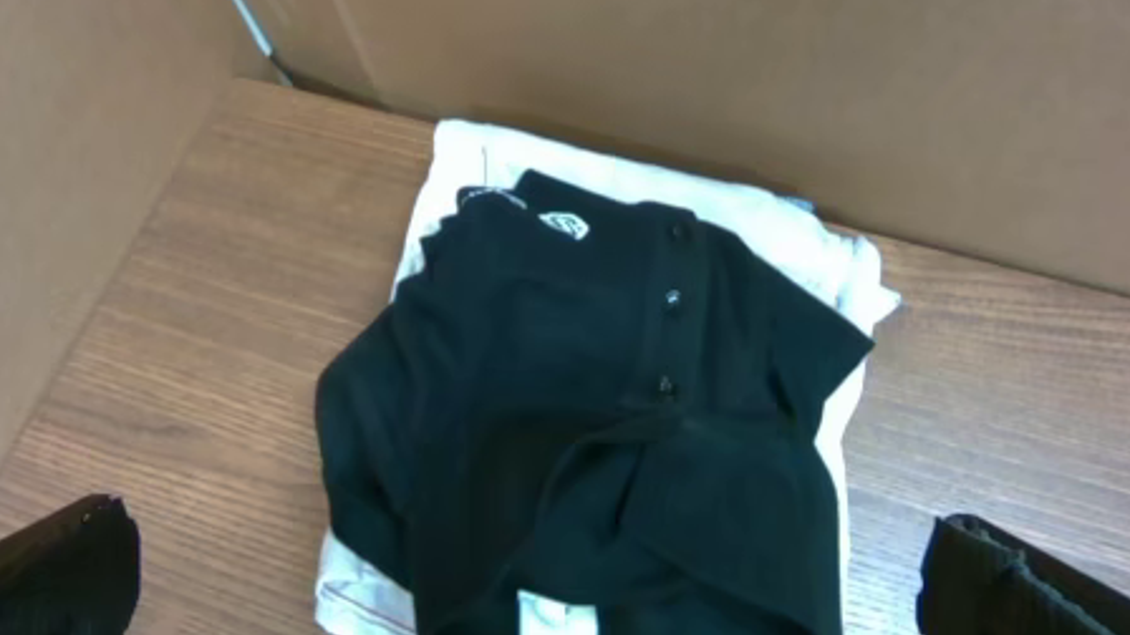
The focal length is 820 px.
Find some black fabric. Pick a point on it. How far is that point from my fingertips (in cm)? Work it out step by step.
Where the fingertips would meet: at (528, 543), depth ≈ 9.5 cm
Black fabric: at (571, 401), depth ≈ 34.6 cm
Forward = object depth - fingertip depth = 34.6 - 9.5 = 25.1 cm
Right of the fingertips ≈ 1.5 cm
Down from the fingertips ≈ 2.9 cm
Distance = √(forward² + right² + down²) = √(25.1² + 1.5² + 2.9²) = 25.3 cm
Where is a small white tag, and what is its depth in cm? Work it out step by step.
Pixel: (553, 626)
Edge pixels: (520, 626), (596, 626)
Size in the image = 596 - 520 = 76 px
Physical size ≈ 3.0 cm
Depth = focal length · physical size / size in the image = 820 · 3.0 / 76 = 32.4 cm
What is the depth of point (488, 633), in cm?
32.1
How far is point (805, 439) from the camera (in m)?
0.361
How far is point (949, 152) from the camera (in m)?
0.440
